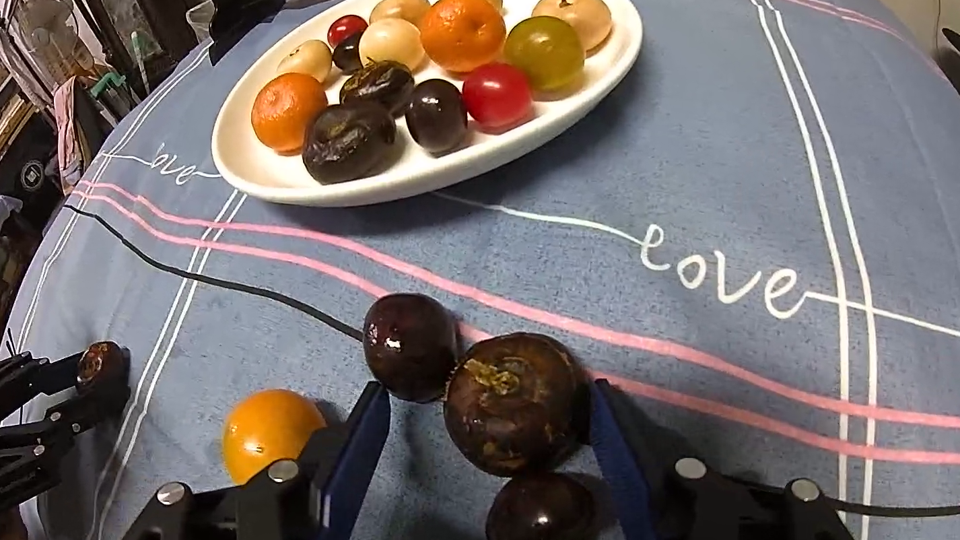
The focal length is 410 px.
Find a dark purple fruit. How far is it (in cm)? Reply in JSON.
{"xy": [514, 386], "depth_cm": 11.1}
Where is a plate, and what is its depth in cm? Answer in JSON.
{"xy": [245, 161], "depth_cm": 19.0}
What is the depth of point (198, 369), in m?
0.158
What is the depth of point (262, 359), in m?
0.153
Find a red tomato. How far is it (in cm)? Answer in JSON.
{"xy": [495, 91], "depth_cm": 16.0}
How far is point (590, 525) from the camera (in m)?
0.091
